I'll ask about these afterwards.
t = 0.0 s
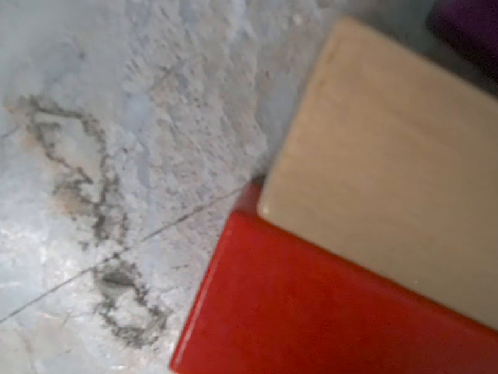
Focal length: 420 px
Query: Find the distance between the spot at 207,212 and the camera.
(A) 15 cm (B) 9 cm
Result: (B)
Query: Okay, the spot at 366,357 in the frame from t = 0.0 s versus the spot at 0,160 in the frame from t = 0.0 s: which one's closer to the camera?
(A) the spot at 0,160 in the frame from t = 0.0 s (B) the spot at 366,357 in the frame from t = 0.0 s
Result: (B)
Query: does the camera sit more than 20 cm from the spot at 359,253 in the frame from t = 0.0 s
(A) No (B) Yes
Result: (A)
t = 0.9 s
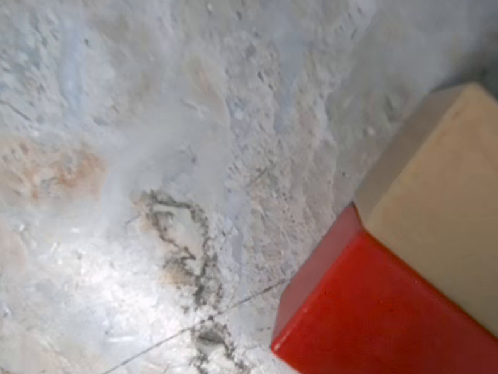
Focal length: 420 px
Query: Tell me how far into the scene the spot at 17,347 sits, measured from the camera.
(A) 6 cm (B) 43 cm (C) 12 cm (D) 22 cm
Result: (C)
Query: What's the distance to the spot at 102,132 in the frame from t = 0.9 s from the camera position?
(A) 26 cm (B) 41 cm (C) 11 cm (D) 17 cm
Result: (C)
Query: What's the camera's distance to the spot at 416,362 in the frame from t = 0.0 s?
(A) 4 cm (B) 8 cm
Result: (B)
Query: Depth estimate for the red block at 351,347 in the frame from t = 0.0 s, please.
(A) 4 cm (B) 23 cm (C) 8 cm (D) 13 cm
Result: (C)
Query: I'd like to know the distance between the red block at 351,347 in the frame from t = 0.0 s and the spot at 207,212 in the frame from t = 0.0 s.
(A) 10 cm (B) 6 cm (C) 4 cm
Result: (C)
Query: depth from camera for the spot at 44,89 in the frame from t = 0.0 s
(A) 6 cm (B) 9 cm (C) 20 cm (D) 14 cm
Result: (B)
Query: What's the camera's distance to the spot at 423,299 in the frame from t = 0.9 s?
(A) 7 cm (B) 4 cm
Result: (A)
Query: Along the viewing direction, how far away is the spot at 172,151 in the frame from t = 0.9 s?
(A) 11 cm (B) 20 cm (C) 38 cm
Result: (A)
